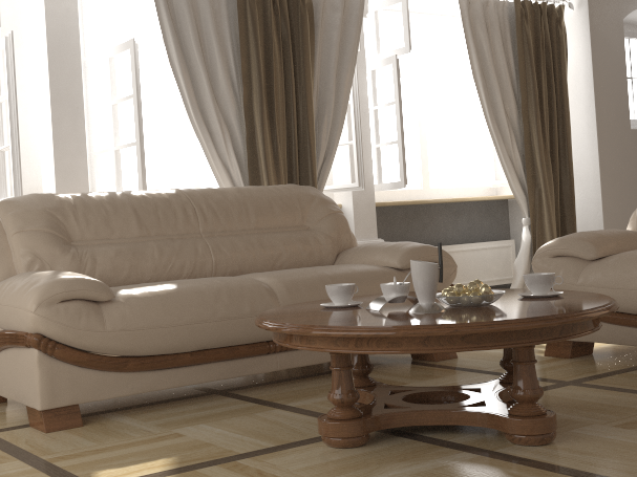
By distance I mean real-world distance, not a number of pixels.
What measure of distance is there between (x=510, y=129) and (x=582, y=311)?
13.9 feet

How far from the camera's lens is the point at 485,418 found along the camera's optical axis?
2.87 meters

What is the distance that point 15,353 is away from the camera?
345 centimetres

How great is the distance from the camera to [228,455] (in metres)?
2.83

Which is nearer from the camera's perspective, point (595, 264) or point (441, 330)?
point (441, 330)

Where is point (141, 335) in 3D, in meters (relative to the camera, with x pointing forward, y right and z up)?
(3.47, -0.67, -0.37)

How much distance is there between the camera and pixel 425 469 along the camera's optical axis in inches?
102

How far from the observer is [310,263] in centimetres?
462

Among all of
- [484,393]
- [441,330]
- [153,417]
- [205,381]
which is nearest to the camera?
[441,330]

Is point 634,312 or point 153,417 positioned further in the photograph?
point 634,312

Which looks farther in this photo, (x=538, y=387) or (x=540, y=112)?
(x=540, y=112)

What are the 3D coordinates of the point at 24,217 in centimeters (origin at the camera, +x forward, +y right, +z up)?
(389, -125, 9)

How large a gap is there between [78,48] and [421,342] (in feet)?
11.0

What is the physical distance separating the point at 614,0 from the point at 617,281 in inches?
155

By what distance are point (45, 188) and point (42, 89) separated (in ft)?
1.84

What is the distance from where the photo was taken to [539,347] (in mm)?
4702

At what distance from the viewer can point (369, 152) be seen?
255 inches

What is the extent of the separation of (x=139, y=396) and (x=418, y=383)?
1.17 meters

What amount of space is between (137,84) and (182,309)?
6.65ft

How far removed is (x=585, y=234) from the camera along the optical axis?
4343 millimetres

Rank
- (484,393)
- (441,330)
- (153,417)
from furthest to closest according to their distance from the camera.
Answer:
(153,417) > (484,393) > (441,330)

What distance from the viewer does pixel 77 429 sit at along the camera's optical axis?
10.9ft

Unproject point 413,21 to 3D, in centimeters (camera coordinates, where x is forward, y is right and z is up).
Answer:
(740, 75, 172)
